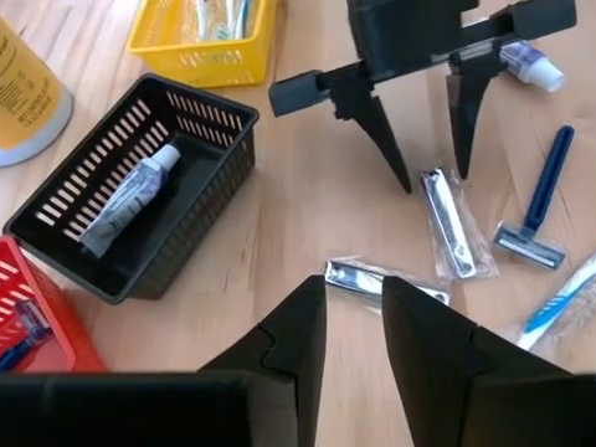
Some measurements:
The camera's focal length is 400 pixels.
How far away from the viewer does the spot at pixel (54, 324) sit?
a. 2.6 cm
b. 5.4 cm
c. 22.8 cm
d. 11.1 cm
c. 22.8 cm
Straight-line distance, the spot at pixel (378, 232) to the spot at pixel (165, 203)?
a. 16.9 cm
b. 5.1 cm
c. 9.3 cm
a. 16.9 cm
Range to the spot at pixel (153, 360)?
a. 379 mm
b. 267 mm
b. 267 mm
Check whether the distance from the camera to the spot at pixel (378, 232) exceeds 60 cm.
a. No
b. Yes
a. No
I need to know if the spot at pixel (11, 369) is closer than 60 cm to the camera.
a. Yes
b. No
a. Yes
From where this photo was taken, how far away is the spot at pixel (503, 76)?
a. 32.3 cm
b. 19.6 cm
a. 32.3 cm
